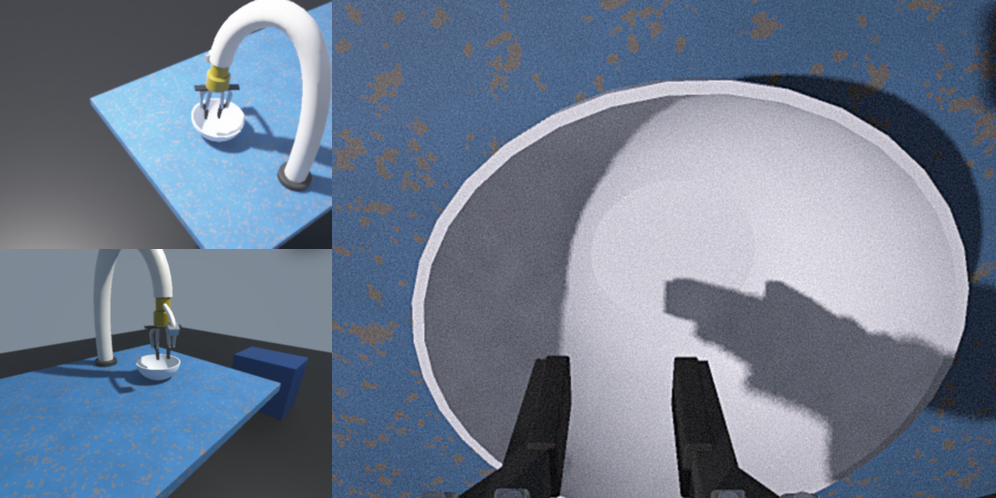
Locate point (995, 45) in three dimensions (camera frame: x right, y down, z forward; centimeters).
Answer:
(10.5, -6.5, 17.2)

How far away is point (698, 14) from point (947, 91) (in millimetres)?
87

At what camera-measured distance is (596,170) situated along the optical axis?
17.5 centimetres

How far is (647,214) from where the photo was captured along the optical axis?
0.624 ft

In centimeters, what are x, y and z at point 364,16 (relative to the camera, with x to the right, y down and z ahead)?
(-9.1, -7.1, 15.4)

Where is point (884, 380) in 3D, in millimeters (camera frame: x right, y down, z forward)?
(72, 43, 182)

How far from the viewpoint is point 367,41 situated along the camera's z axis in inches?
6.19

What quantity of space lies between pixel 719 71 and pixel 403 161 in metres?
0.112

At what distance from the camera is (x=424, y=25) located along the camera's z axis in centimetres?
15.6

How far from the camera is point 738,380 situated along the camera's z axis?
0.215 metres

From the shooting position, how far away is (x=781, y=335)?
0.689ft

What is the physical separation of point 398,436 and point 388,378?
0.120 ft

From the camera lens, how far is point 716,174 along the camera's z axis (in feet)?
0.600

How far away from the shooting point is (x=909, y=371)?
0.570 feet

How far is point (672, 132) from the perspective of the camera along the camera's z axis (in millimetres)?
166
